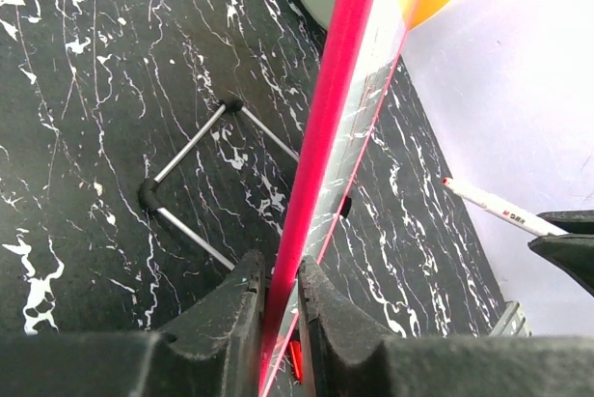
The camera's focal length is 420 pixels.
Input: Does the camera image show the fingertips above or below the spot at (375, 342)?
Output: above
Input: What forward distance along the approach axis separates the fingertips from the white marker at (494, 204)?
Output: 75 mm
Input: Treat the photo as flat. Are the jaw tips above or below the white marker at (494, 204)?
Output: below
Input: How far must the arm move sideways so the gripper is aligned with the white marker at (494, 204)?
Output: 122 mm to the right
